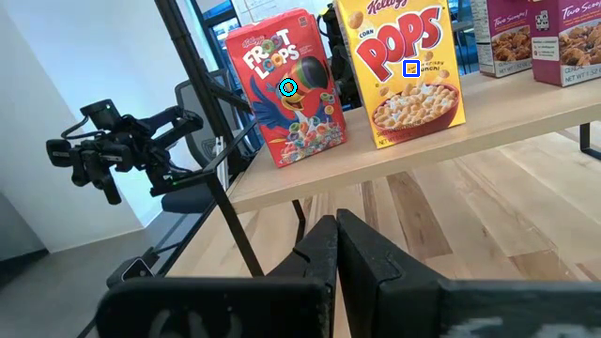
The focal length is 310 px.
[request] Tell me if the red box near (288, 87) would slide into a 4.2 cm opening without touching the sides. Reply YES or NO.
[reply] NO
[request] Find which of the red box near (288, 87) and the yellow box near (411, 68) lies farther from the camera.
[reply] the red box
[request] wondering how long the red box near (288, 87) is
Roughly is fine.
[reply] 12 cm
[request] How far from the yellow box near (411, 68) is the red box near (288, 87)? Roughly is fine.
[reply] 10 cm
